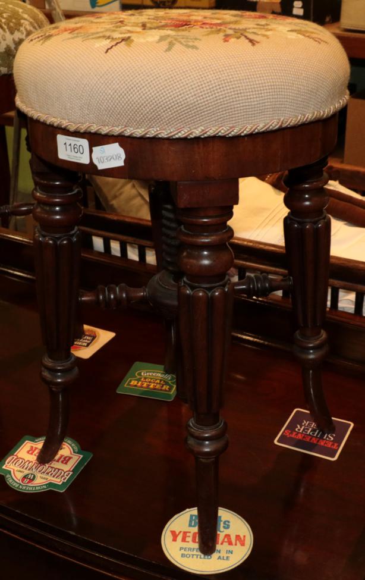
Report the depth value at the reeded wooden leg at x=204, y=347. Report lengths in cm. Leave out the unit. 115.9
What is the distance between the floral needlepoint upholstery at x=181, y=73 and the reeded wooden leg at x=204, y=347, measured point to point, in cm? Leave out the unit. 29.2
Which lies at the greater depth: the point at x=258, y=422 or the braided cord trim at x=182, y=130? point at x=258, y=422
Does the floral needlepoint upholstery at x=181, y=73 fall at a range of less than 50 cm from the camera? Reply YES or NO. NO
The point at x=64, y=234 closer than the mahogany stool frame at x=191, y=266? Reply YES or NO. NO
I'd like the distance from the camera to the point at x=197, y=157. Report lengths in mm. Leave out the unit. 1080
